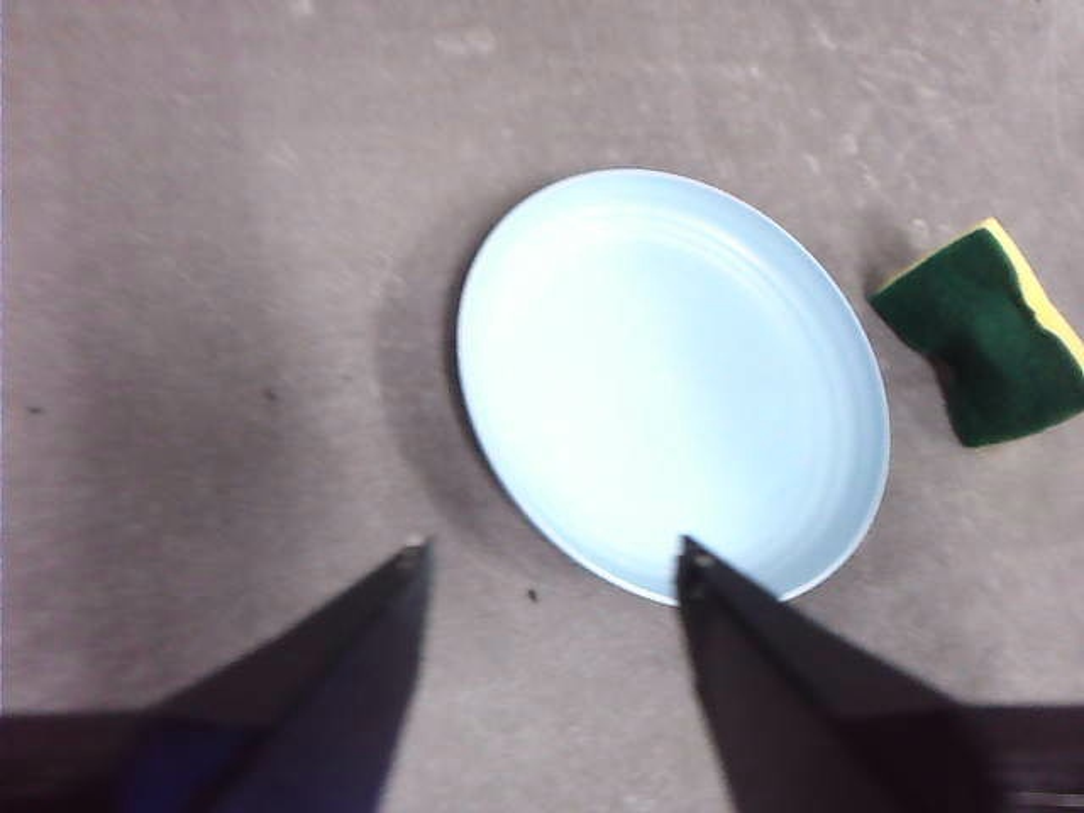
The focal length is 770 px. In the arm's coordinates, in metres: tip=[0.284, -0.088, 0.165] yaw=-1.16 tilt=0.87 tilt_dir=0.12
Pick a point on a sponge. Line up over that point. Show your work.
Sponge: pixel (969, 305)
Going straight down, the gripper lands at: (411, 679)
Error right in the picture ~ 0.257 m
Error up in the picture ~ 0.180 m
Picture right, in the arm's axes = (cos(yaw), sin(yaw)) = (cos(-1.16), sin(-1.16)) = (0.399, -0.917)
Picture up, in the arm's axes = (-sin(yaw), cos(yaw)) = (0.917, 0.399)
Move = error right * picture right + error up * picture up = 0.257 * (0.399, -0.917) + 0.180 * (0.917, 0.399) = (0.268, -0.164) m
New position = tip + move = (0.284, -0.088) + (0.268, -0.164) = (0.552, -0.252) m
Distance to move = sqrt(0.268**2 + (-0.164)**2) = 0.314 m
Lined up to begin with (within 0.02 m)? 0.314 >= 0.02, so no
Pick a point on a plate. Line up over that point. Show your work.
Plate: pixel (671, 376)
Going straight down, the gripper lands at: (411, 679)
Error right in the picture ~ 0.106 m
Error up in the picture ~ 0.133 m
Picture right, in the arm's axes = (cos(yaw), sin(yaw)) = (cos(-1.16), sin(-1.16)) = (0.399, -0.917)
Picture up, in the arm's axes = (-sin(yaw), cos(yaw)) = (0.917, 0.399)
Move = error right * picture right + error up * picture up = 0.106 * (0.399, -0.917) + 0.133 * (0.917, 0.399) = (0.164, -0.044) m
New position = tip + move = (0.284, -0.088) + (0.164, -0.044) = (0.448, -0.132) m
Distance to move = sqrt(0.164**2 + (-0.044)**2) = 0.170 m
Lined up to begin with (within 0.02 m)? 0.170 >= 0.02, so no
